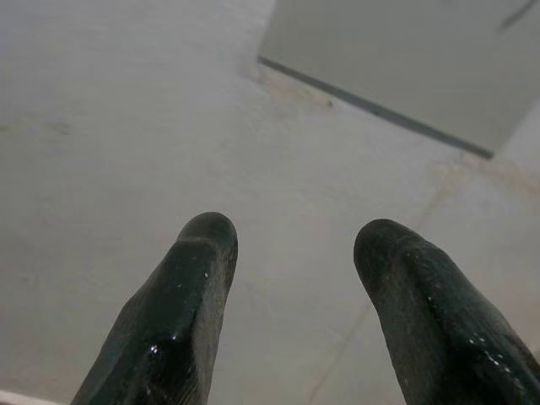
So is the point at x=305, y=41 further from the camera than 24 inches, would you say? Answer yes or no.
no
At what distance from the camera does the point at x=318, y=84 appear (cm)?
36.0 centimetres.
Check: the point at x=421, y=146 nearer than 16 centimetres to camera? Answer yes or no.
no
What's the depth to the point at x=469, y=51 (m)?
Its depth is about 0.335 metres.
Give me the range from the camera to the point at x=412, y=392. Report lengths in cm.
It's about 7.0 centimetres away.
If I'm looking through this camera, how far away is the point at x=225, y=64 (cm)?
That's 35.7 centimetres.
